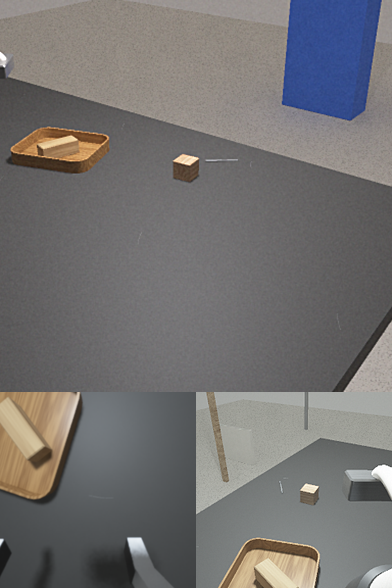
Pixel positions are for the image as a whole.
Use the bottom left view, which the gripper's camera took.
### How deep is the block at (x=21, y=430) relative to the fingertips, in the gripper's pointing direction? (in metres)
0.113

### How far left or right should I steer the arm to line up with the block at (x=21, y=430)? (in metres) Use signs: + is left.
+0.065

